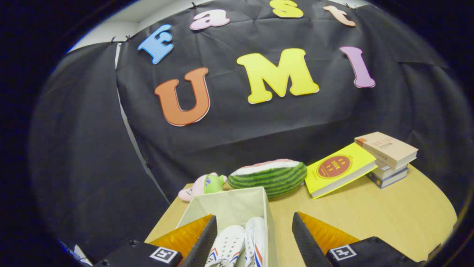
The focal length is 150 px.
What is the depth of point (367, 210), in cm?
33.8
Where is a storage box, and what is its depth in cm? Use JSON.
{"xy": [233, 206], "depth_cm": 35.6}
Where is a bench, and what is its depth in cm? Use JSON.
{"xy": [369, 215], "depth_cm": 31.3}
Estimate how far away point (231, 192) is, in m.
0.339
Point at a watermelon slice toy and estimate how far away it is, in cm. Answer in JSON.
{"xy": [271, 175], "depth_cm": 48.7}
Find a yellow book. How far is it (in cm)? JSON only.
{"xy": [339, 170], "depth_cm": 48.0}
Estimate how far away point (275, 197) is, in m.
0.561
